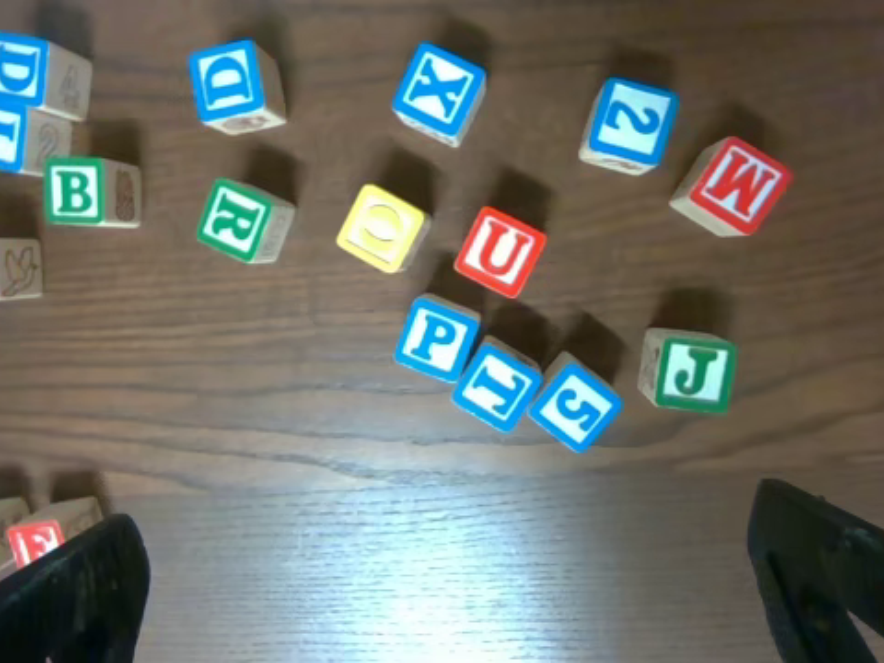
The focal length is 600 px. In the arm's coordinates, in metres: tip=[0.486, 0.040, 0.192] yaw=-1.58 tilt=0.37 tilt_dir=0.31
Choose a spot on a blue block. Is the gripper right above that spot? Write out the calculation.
Blue block: at (496, 389)
Going straight down, the gripper lands at: (476, 379)
Error right in the picture ≈ 0.009 m
Error up in the picture ≈ -0.004 m
Picture right, in the arm's axes = (cos(yaw), sin(yaw)) = (cos(-1.58), sin(-1.58)) = (-0.009, -1.000)
Picture up, in the arm's axes = (-sin(yaw), cos(yaw)) = (1.000, -0.009)
Move = error right × picture right + error up × picture up = 0.009 × (-0.009, -1.000) + (-0.004) × (1.000, -0.009) = (-0.004, -0.009) m
Goal = tip + move = (0.486, 0.040) + (-0.004, -0.009) = (0.482, 0.031) m
Length of the move = √((-0.004)² + (-0.009)²) = 0.010 m
Lined up (within 0.02 m)? 0.010 < 0.02, so yes
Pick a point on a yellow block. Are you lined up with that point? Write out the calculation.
Yellow block: at (385, 227)
Going straight down, the gripper lands at: (476, 379)
Error right in the picture ≈ -0.039 m
Error up in the picture ≈ 0.066 m
Picture right, in the arm's axes = (cos(yaw), sin(yaw)) = (cos(-1.58), sin(-1.58)) = (-0.009, -1.000)
Picture up, in the arm's axes = (-sin(yaw), cos(yaw)) = (1.000, -0.009)
Move = error right × picture right + error up × picture up = -0.039 × (-0.009, -1.000) + 0.066 × (1.000, -0.009) = (0.066, 0.038) m
Goal = tip + move = (0.486, 0.040) + (0.066, 0.038) = (0.552, 0.078) m
Length of the move = √(0.066² + 0.038²) = 0.076 m
Lined up (within 0.02 m)? 0.076 ≥ 0.02, so no
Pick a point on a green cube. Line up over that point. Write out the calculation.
Green cube: at (245, 220)
Going straight down, the gripper lands at: (476, 379)
Error right in the picture ≈ -0.103 m
Error up in the picture ≈ 0.070 m
Picture right, in the arm's axes = (cos(yaw), sin(yaw)) = (cos(-1.58), sin(-1.58)) = (-0.009, -1.000)
Picture up, in the arm's axes = (-sin(yaw), cos(yaw)) = (1.000, -0.009)
Move = error right × picture right + error up × picture up = -0.103 × (-0.009, -1.000) + 0.070 × (1.000, -0.009) = (0.071, 0.102) m
Goal = tip + move = (0.486, 0.040) + (0.071, 0.102) = (0.557, 0.142) m
Length of the move = √(0.071² + 0.102²) = 0.124 m
Lined up already (within 0.02 m)? 0.124 ≥ 0.02, so no
